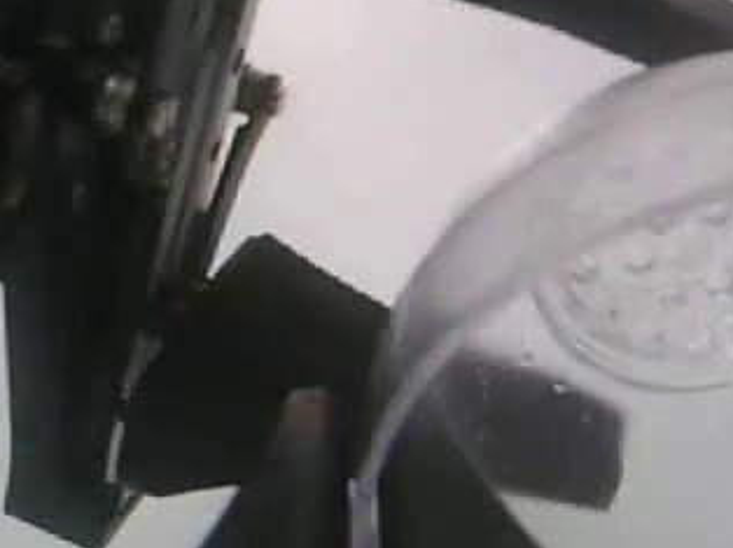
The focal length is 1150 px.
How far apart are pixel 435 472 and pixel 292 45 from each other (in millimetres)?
365

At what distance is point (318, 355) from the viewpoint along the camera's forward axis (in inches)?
6.69

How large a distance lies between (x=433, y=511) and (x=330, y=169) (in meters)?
0.328

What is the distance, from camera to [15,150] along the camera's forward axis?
14.6 centimetres

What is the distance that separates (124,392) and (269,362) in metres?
0.021

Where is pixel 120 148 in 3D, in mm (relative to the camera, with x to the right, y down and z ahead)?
(-31, -16, 143)

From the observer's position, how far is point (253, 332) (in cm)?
17.0

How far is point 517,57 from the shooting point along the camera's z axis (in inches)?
16.40

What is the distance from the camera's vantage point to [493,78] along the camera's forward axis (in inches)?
16.31

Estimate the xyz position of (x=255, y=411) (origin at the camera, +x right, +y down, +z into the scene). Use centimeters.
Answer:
(-1.6, 2.0, 16.8)

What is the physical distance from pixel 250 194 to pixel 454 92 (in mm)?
83

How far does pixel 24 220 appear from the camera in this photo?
0.486ft

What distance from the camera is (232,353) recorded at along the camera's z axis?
0.555 ft

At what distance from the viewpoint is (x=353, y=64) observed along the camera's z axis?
0.434 metres

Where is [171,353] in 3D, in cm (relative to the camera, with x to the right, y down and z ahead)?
(-2.9, 1.2, 17.0)

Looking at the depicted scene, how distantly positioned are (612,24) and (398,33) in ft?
0.990

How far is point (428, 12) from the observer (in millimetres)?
436
